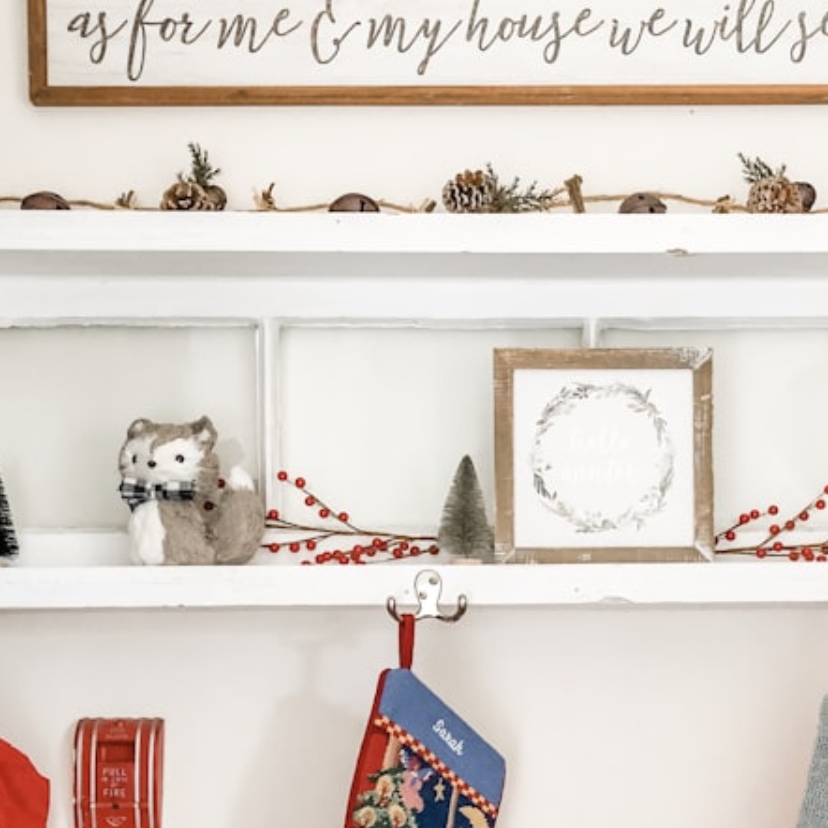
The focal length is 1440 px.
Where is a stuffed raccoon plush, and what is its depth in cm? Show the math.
Pixel: (186, 497)
Edge pixels: (130, 424), (240, 562)
Apparent span = sqrt((240 - 130)**2 + (562 - 424)**2) = 176 px
True span ~ 15.9 cm
Depth = focal length * true span / apparent span = 1440 * 15.9 / 176 = 130.1 cm
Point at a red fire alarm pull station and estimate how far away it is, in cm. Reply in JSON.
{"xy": [118, 780], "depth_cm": 135.4}
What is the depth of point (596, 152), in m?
1.39
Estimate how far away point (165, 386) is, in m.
1.37
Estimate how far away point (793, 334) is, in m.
1.39
